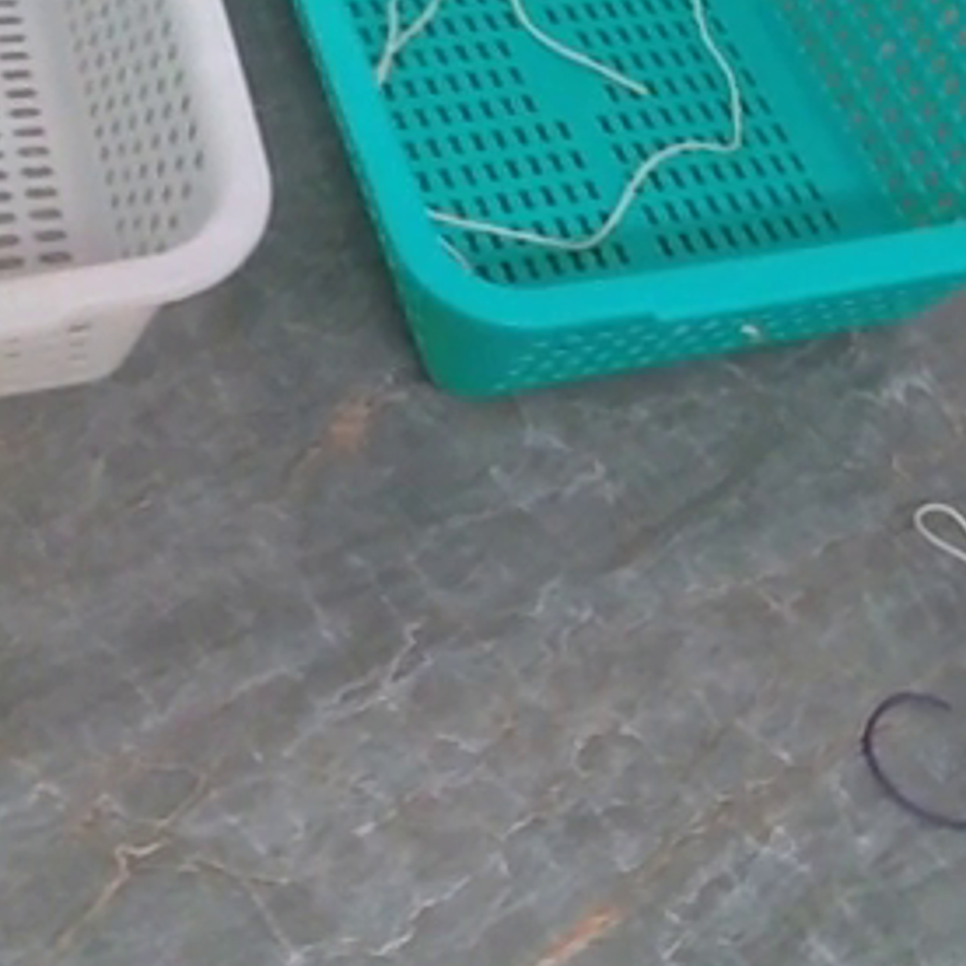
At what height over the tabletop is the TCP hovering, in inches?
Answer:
11.6
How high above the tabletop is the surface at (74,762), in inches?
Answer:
0.0
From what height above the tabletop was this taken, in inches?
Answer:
15.4
